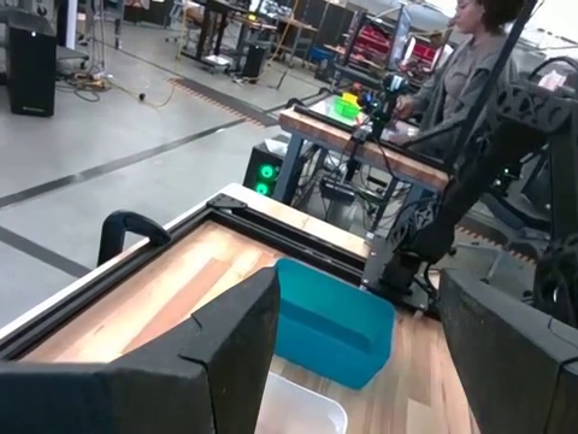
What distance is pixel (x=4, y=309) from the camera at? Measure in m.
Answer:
1.505 m
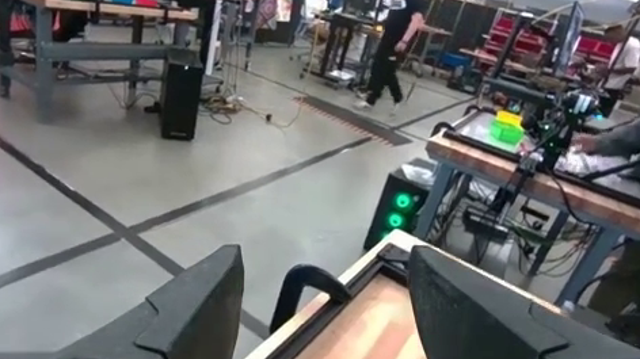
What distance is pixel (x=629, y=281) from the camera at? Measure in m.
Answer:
1.624 m
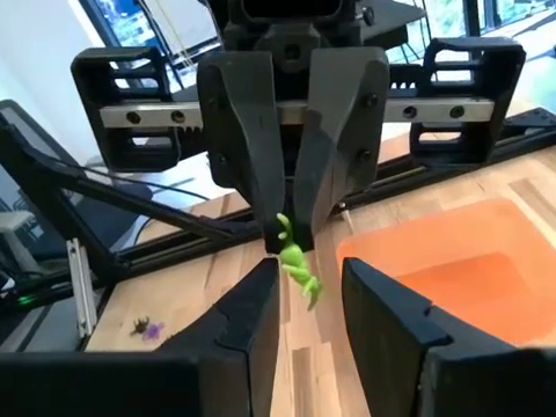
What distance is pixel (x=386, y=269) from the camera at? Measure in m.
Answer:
0.437 m
